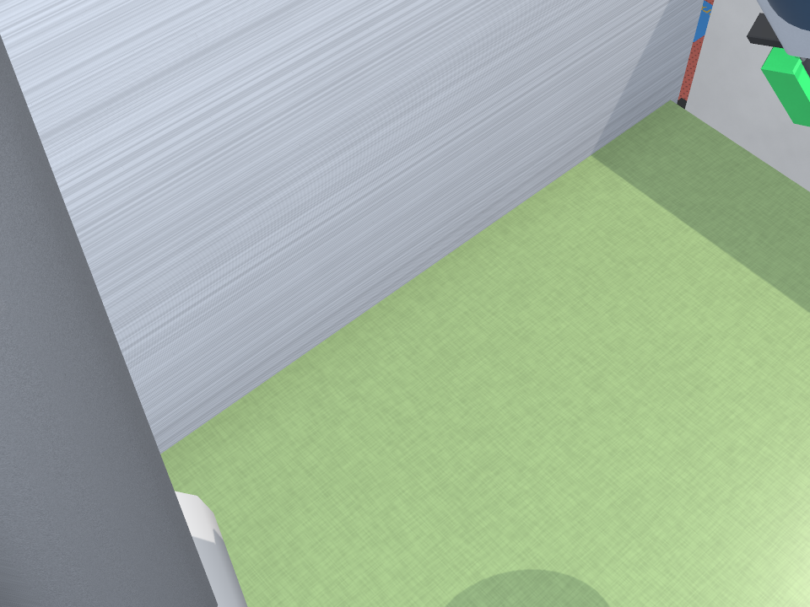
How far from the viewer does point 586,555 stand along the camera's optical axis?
2.343ft

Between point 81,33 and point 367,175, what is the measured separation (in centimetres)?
25.6

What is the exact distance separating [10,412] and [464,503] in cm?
47.4

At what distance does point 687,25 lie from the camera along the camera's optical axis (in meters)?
0.91

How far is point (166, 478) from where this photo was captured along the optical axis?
403 millimetres

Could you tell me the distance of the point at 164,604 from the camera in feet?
1.39

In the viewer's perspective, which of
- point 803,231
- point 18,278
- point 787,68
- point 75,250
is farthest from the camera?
point 803,231

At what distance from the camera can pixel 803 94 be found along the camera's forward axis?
1.548 feet

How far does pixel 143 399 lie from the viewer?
2.311ft

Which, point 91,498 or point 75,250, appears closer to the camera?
point 75,250

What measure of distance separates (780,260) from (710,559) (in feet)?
0.86

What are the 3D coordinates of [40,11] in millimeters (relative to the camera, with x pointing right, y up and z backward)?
(-154, 123, -478)

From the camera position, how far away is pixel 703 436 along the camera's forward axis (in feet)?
2.52

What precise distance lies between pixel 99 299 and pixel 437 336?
0.51 metres

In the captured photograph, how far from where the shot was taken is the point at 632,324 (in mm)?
825

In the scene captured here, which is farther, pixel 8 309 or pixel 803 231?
pixel 803 231

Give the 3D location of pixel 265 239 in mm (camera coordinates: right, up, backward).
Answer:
(-85, 39, -689)

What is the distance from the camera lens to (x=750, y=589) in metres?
0.70

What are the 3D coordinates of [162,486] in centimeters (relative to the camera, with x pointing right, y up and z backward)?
(-8.5, -6.4, -39.6)

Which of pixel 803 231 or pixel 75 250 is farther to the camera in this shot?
pixel 803 231

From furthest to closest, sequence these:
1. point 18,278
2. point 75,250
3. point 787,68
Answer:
1. point 787,68
2. point 75,250
3. point 18,278

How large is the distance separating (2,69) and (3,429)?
0.10 meters

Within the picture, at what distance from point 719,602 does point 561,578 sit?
97 mm
